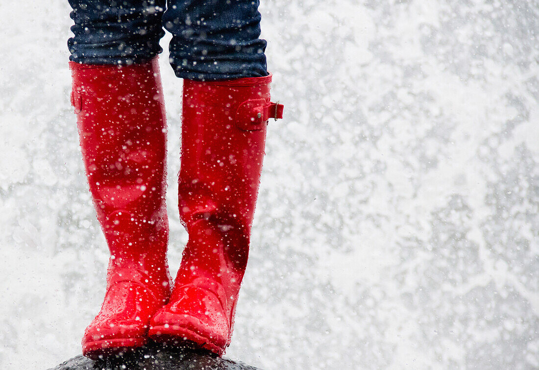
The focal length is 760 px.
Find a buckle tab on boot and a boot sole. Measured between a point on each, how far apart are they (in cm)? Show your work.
Buckle tab on boot: at (257, 114), depth ≈ 105.6 cm
Boot sole: at (183, 338), depth ≈ 98.6 cm
Difference in the image plane ≈ 31.4 cm
Depth difference = 105.6 − 98.6 = 7.0 cm
Total distance = √(difference in the image plane² + depth difference²) = √(31.4² + 7.0²) = 32.2 cm
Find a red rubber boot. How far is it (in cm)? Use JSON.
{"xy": [125, 196], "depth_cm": 109.7}
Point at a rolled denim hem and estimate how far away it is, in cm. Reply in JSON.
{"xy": [114, 60], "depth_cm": 105.2}
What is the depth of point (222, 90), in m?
1.034
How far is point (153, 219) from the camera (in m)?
1.129
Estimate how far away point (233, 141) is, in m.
1.059
